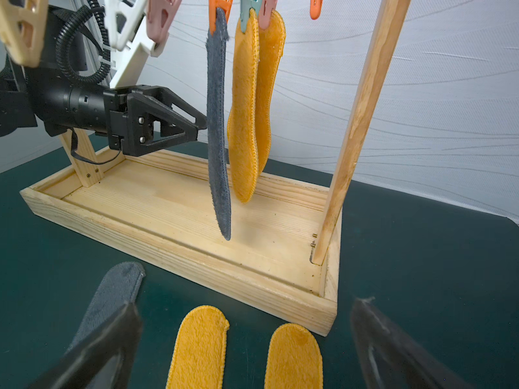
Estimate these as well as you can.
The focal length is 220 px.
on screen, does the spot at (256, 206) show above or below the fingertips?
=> above
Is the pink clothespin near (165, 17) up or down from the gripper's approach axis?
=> up
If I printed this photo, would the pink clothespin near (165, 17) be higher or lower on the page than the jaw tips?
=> higher
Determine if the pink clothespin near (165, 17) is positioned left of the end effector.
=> yep
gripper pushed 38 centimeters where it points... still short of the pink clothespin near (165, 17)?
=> nope
